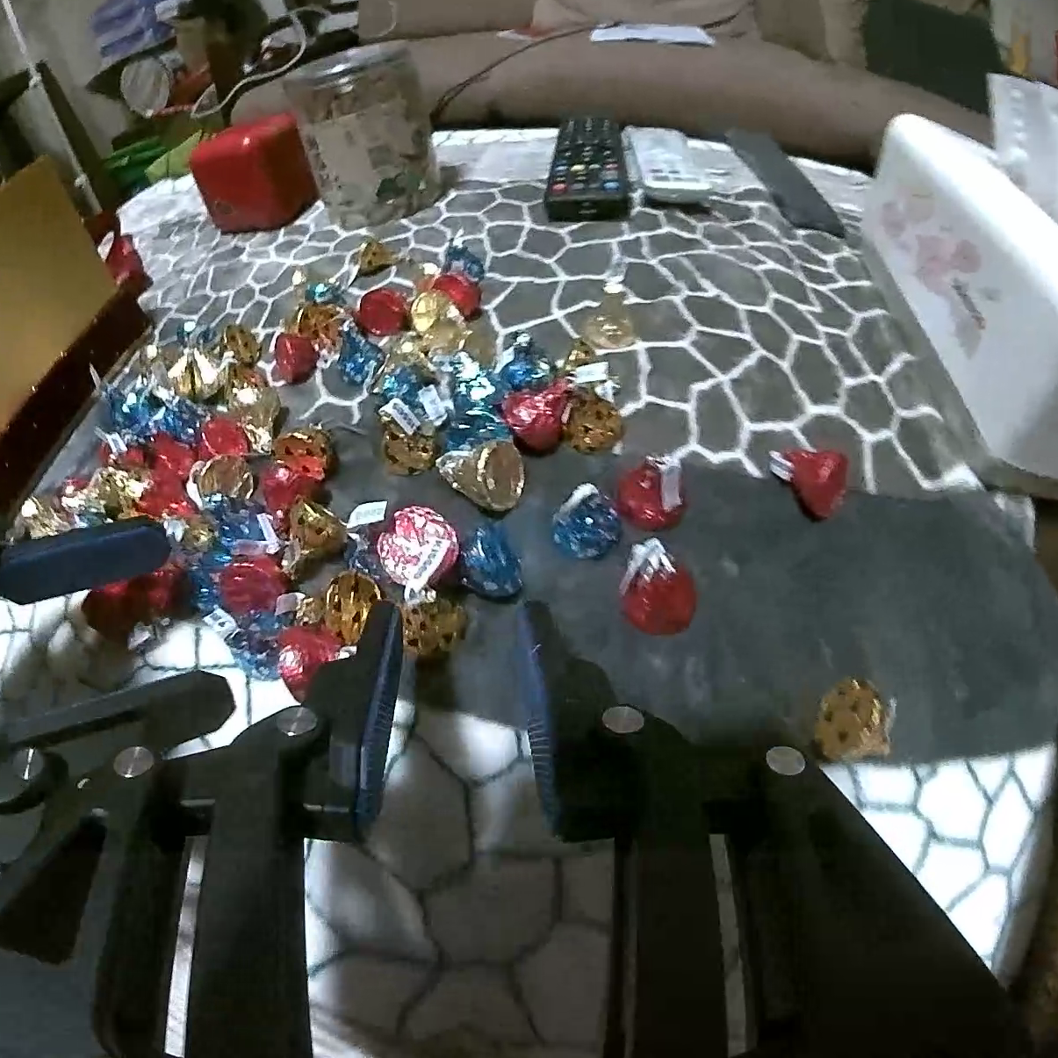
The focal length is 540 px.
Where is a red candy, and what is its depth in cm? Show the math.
Position in the image: (533, 413)
Endpoints: (533, 392), (548, 451)
Size in pixels = sqrt((548 - 533)^2 + (451 - 392)^2) = 61 px
Real size: about 2.0 cm
Depth = focal length * real size / size in pixels = 540 * 2.0 / 61 = 17.7 cm
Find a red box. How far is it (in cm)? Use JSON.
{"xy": [255, 180], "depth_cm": 31.3}
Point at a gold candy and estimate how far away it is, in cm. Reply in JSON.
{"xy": [854, 719], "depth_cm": 9.8}
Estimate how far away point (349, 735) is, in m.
0.08
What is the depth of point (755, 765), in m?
0.06
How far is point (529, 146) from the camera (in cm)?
36.7
